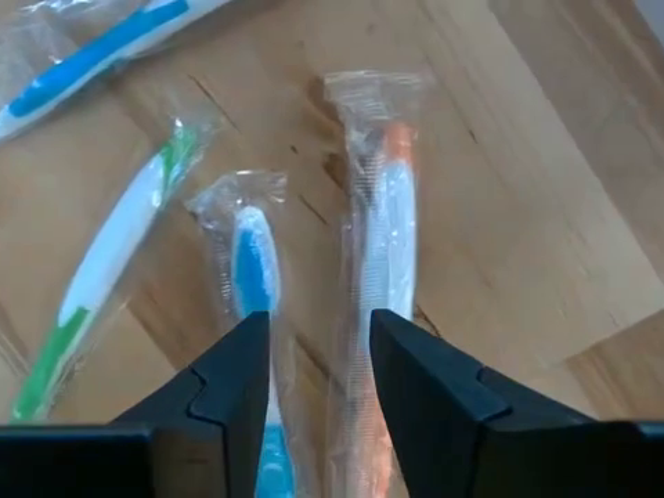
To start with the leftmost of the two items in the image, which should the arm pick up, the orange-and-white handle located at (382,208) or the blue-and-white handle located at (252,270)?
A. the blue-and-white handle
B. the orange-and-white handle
A.
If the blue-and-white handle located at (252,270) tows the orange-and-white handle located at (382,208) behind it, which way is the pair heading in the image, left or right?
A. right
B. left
B.
